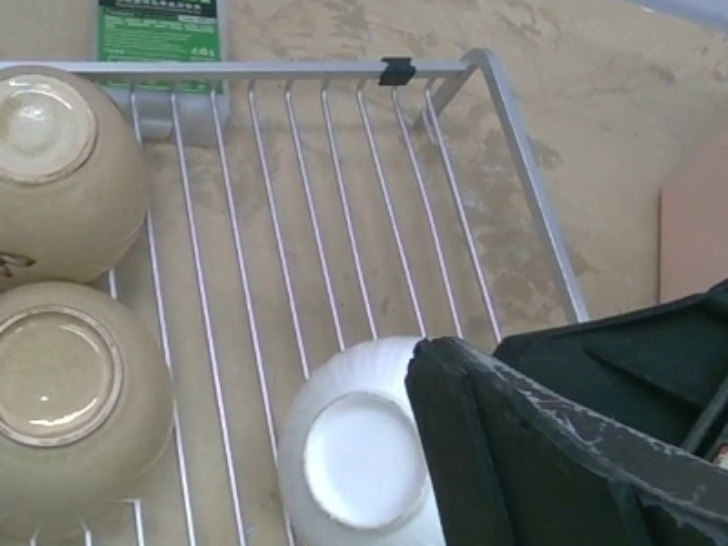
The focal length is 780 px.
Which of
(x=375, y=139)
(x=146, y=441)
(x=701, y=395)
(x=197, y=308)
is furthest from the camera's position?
(x=375, y=139)

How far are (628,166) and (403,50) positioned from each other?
18.9cm

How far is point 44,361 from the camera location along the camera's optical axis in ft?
0.971

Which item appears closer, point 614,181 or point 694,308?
point 694,308

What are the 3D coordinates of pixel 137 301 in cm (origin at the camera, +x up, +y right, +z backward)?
(-1.6, -12.8, -42.9)

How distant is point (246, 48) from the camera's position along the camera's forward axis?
52.9 cm

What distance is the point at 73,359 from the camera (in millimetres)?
301

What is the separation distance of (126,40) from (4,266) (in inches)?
6.96

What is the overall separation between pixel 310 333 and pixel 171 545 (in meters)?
0.140

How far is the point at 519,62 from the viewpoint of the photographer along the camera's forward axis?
62.0 centimetres

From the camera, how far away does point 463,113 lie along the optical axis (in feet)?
1.895

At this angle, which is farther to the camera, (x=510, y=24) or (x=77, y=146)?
(x=510, y=24)

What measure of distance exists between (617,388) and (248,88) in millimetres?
321

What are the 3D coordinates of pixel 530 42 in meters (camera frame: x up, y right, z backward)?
(0.182, 0.128, -0.633)

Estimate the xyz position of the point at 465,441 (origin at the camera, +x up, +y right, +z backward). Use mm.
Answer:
(-26, 15, -126)

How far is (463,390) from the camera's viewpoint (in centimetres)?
12.6

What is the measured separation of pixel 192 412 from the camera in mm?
417

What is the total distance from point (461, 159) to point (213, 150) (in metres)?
0.177

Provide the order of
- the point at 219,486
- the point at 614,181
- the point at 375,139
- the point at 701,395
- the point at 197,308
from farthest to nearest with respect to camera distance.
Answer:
the point at 614,181, the point at 375,139, the point at 197,308, the point at 219,486, the point at 701,395

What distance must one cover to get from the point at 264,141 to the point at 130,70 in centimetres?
12.3

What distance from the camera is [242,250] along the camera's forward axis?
46.7 cm

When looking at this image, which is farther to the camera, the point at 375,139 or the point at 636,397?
the point at 375,139

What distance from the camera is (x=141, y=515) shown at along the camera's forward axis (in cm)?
38.2
